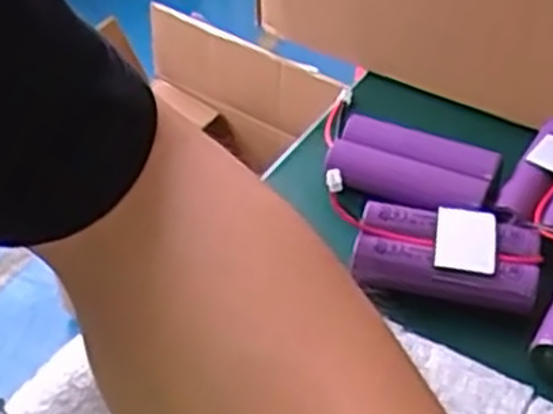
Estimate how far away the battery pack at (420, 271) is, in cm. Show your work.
Edge pixels: (354, 240), (540, 275)
Real span ≈ 6.9 cm
Span in pixels = √((540 - 354)² + (275 - 240)²) = 189 px
Focal length ≈ 890 px
Distance from the camera = focal length · real span / span in pixels = 890 · 6.9 / 189 = 32.5 cm
